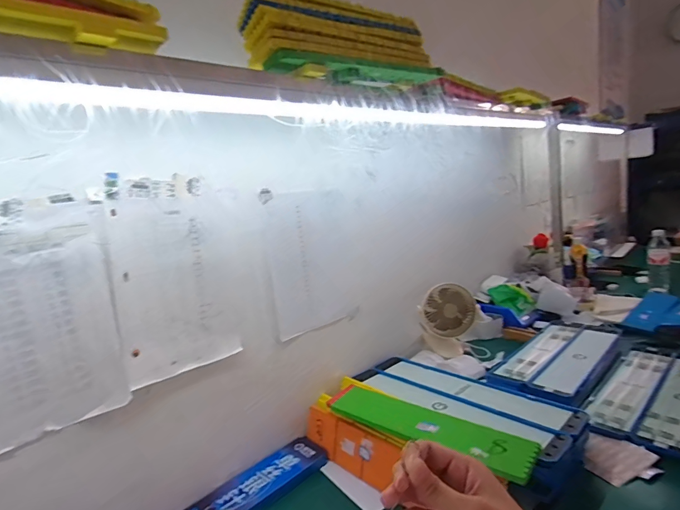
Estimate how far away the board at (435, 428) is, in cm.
66.2
